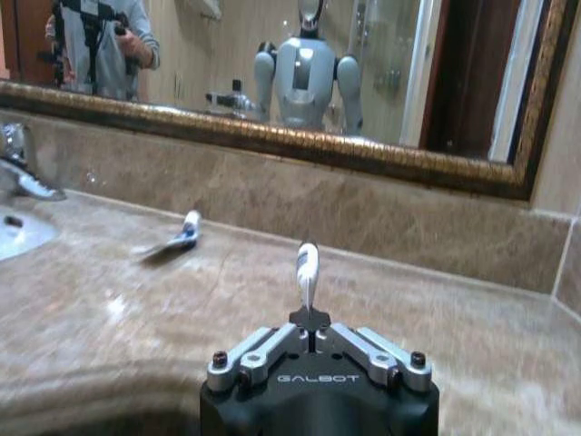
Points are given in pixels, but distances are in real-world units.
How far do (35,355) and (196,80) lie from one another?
1.003m

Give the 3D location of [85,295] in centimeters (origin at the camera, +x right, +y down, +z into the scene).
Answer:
(-25.8, 6.7, 36.6)

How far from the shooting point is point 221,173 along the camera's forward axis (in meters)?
0.656

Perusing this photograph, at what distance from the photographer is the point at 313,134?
59.6cm

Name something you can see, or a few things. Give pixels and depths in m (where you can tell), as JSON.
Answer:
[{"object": "white tube", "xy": [308, 268]}, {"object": "marble counter", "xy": [436, 335], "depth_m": 0.400}]

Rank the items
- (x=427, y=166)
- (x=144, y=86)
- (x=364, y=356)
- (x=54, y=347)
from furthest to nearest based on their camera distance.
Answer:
(x=144, y=86)
(x=427, y=166)
(x=54, y=347)
(x=364, y=356)

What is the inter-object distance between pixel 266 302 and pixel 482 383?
0.270 meters

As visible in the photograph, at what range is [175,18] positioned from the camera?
3.694 feet

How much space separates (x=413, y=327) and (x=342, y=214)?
255 mm

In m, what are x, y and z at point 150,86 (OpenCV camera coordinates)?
(-0.519, -0.377, 1.069)

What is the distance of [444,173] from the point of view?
56.4 centimetres

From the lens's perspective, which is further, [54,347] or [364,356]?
[54,347]

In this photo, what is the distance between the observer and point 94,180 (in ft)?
2.337

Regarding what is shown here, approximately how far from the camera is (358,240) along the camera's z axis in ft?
2.057

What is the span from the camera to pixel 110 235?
0.538 metres

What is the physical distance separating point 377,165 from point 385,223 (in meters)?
0.093

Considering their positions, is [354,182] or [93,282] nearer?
[93,282]

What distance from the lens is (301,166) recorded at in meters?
0.623
